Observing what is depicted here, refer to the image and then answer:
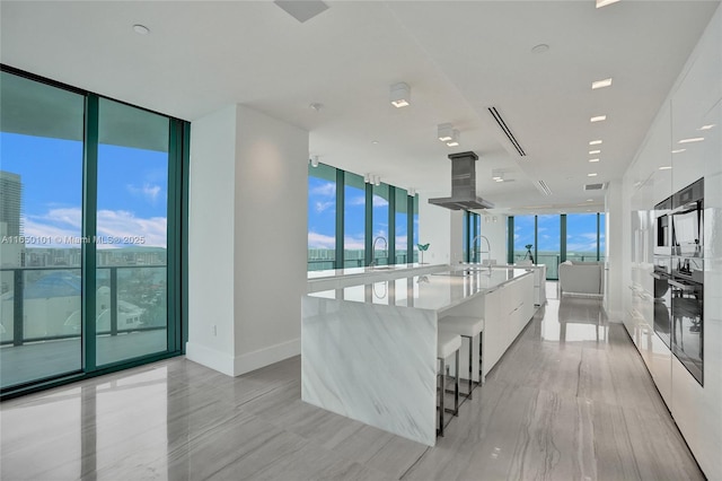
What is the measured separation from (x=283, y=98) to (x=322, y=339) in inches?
88.9

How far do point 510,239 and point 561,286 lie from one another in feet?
20.5

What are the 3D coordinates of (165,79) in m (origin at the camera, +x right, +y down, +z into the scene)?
(-1.66, -1.36, 3.03)

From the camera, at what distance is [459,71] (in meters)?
2.40

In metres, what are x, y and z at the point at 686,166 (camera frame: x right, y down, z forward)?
(2.02, -0.46, 2.22)

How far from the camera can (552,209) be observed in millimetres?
11977

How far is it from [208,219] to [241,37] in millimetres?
2001

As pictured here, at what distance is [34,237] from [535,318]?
6976mm

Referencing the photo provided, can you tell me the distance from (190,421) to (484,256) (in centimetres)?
1388

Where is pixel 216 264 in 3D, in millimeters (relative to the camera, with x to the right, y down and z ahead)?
(-1507, 252, 3721)

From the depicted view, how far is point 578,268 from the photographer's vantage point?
9219 mm

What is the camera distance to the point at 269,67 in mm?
2816

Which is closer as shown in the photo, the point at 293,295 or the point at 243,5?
the point at 243,5

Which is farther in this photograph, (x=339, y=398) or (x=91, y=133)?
(x=91, y=133)

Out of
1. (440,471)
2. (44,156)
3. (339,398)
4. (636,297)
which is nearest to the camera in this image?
(440,471)

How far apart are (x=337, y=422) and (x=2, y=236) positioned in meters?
3.09

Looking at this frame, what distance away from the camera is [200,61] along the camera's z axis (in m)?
2.73

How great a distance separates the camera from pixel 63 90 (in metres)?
3.25

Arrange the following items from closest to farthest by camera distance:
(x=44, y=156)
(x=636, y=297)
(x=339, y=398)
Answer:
1. (x=339, y=398)
2. (x=44, y=156)
3. (x=636, y=297)

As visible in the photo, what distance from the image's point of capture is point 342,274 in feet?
17.8

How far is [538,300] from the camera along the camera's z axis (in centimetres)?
760

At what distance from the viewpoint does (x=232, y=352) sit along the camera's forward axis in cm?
353
